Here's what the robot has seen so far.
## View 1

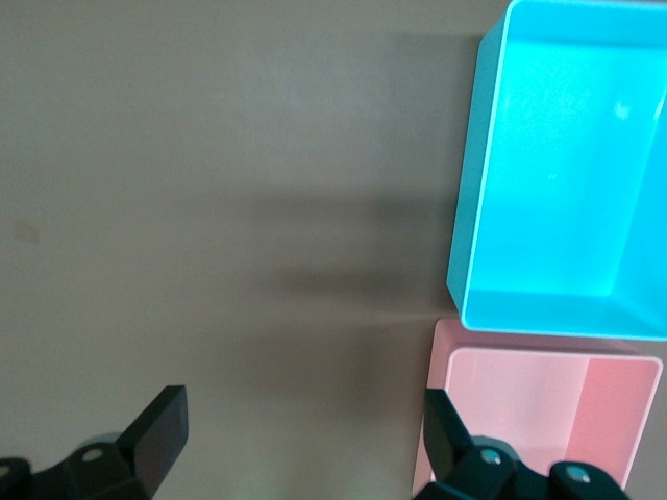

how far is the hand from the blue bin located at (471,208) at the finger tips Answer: 31.6 cm
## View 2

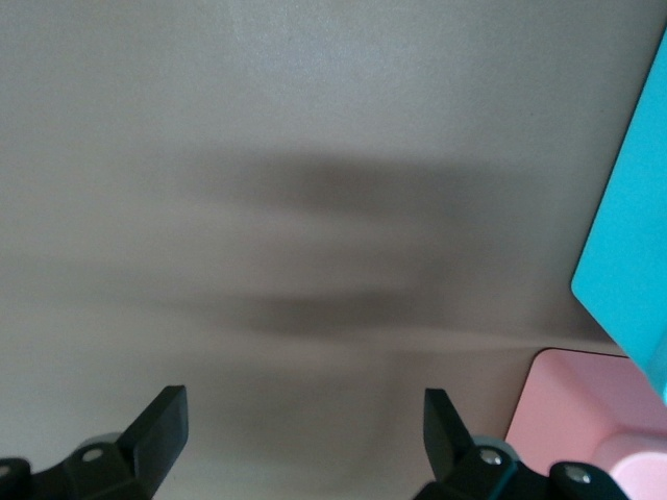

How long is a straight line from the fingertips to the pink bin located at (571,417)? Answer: 16.1 cm
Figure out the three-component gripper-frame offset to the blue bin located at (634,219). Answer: right: 16.7 cm; up: 7.1 cm; forward: 5.2 cm
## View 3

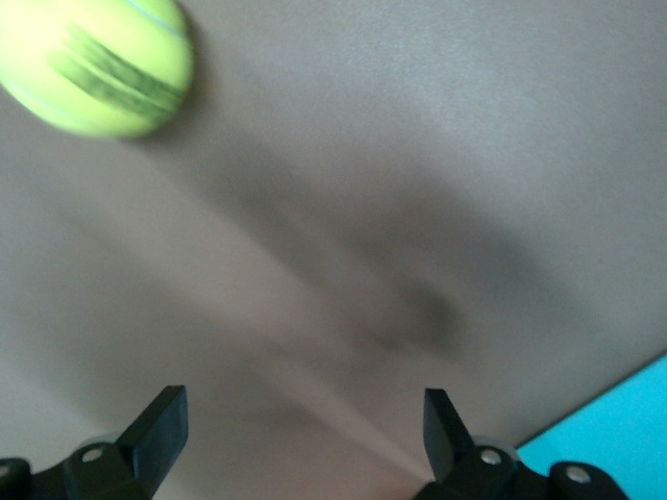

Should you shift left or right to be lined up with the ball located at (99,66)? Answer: left
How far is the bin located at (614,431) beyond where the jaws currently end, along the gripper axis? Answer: 2.7 cm
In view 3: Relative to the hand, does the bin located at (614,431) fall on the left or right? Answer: right
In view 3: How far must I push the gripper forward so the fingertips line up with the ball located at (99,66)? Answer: 0.5 cm
